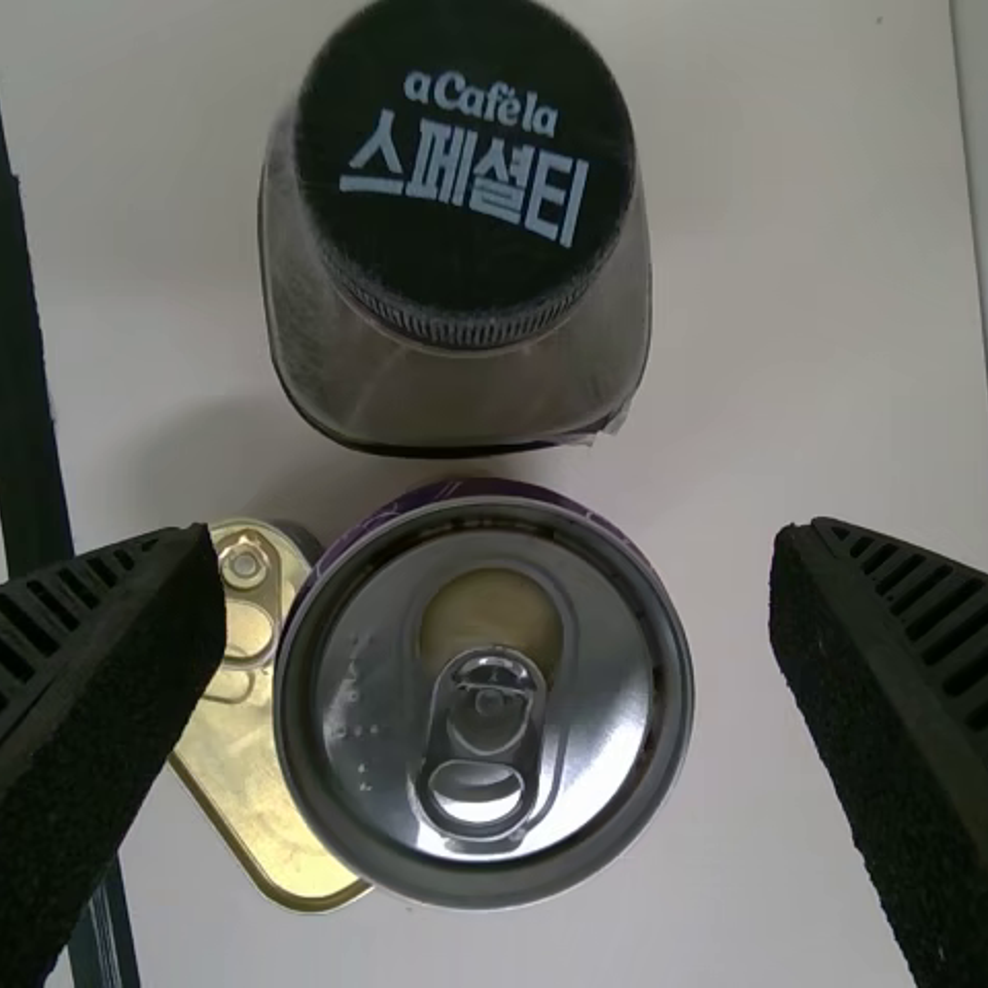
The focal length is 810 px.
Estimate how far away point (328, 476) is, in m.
0.249
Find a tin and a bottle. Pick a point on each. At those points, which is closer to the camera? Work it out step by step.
Tin: at (264, 801), depth ≈ 20.3 cm
Bottle: at (462, 229), depth ≈ 9.0 cm
Compare the depths: 9.0 < 20.3
Answer: bottle
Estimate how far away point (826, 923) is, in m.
0.275
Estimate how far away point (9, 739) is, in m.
0.071
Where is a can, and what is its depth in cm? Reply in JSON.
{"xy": [482, 700], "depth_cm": 10.5}
